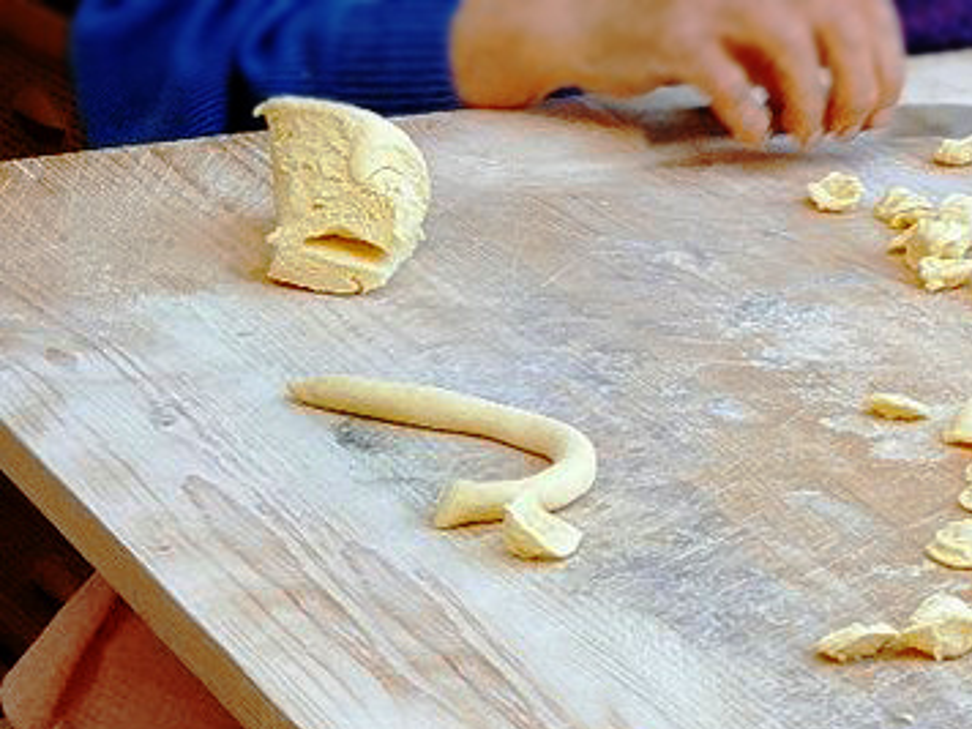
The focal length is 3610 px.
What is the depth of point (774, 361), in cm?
141.9
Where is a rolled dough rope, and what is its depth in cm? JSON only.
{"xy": [468, 421], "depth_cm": 135.4}
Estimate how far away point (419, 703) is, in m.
1.196
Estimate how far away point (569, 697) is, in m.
1.203
